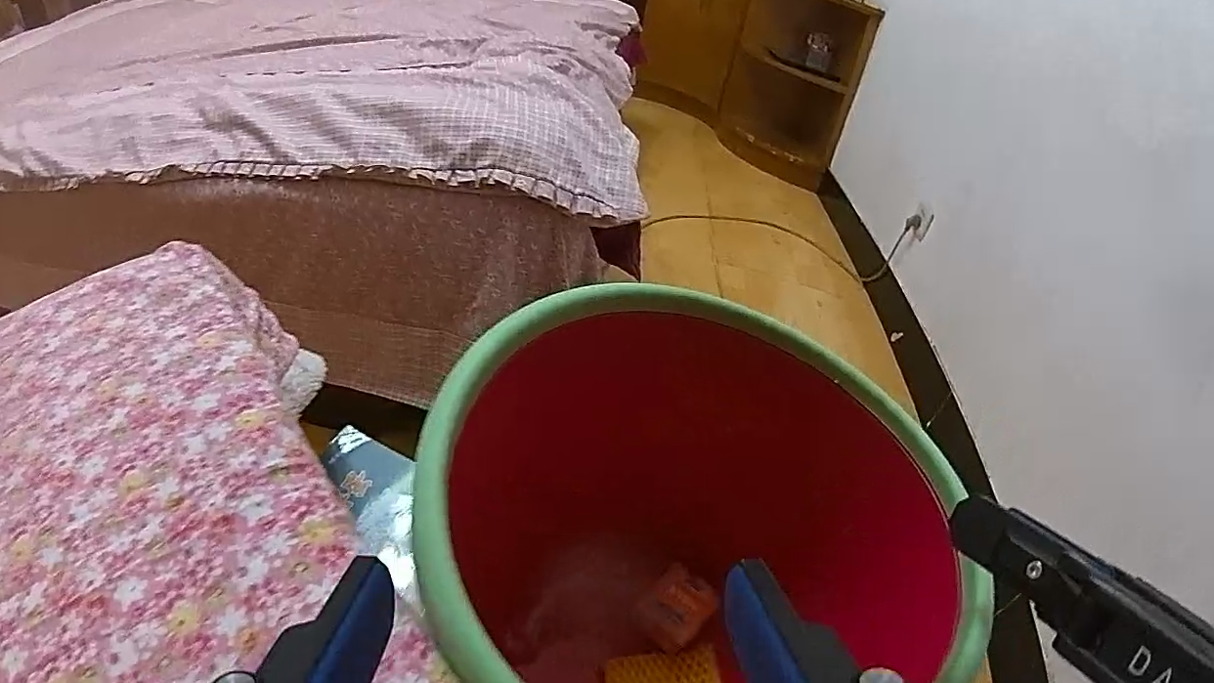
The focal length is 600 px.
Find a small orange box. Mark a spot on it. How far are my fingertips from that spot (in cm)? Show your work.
Where the fingertips would meet: at (565, 567), depth ≈ 13.1 cm
Small orange box: at (677, 606), depth ≈ 40.0 cm
Ahead = object depth - fingertip depth = 40.0 - 13.1 = 26.9 cm
Right of the fingertips ≈ 7.8 cm
Down from the fingertips ≈ 10.1 cm
Straight-line distance = √(ahead² + right² + down²) = √(26.9² + 7.8² + 10.1²) = 29.8 cm
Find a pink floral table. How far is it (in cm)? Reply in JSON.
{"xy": [86, 498], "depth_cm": 18.7}
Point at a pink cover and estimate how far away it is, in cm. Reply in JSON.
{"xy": [262, 88], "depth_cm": 69.9}
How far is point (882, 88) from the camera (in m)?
1.591
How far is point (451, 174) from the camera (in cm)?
63.3
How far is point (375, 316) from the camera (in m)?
0.730
